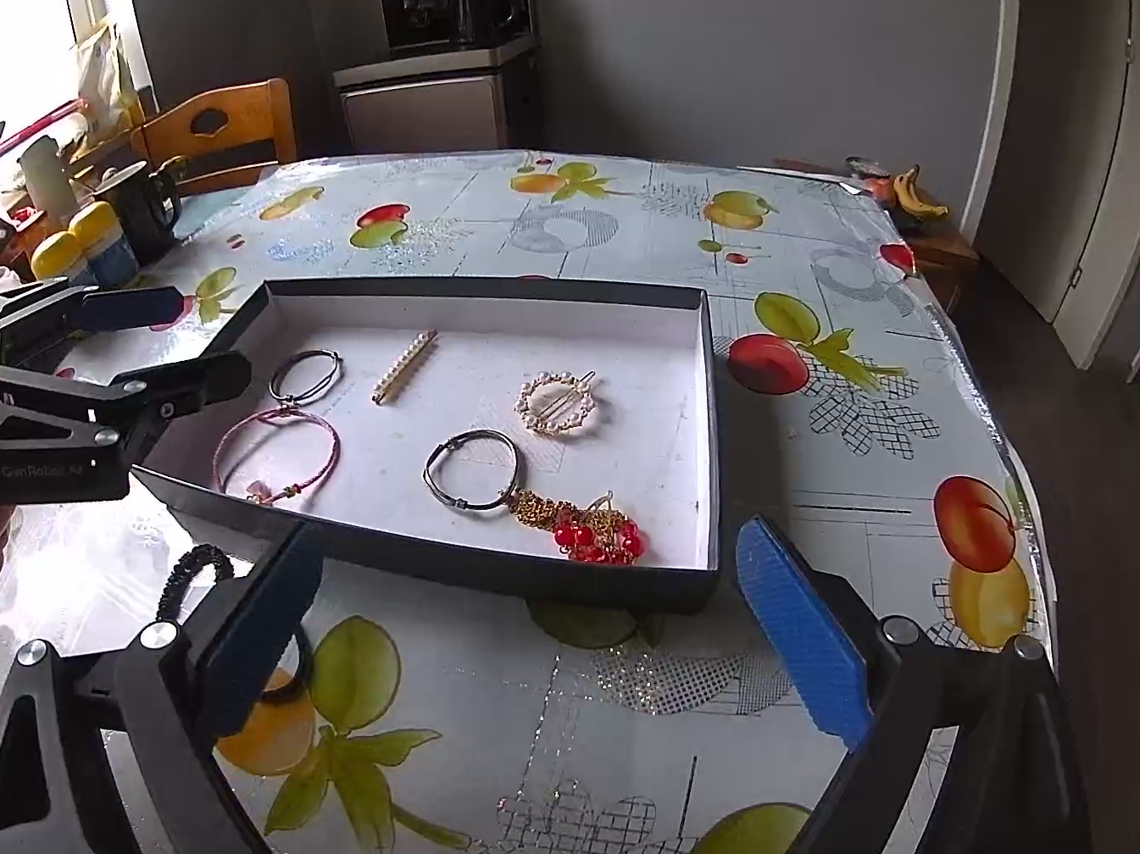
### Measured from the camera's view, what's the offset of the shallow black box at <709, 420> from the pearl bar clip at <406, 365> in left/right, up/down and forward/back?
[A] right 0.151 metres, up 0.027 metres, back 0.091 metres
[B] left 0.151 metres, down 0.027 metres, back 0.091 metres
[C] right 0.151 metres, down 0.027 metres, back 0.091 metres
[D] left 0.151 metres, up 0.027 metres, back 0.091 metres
[C]

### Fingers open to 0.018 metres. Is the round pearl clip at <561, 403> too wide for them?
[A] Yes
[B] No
[A]

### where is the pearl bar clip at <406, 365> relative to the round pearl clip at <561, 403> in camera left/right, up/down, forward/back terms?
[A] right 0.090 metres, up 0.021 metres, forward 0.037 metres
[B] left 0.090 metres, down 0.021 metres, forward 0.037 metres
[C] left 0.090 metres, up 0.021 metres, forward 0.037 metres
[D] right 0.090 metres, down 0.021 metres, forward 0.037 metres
[C]

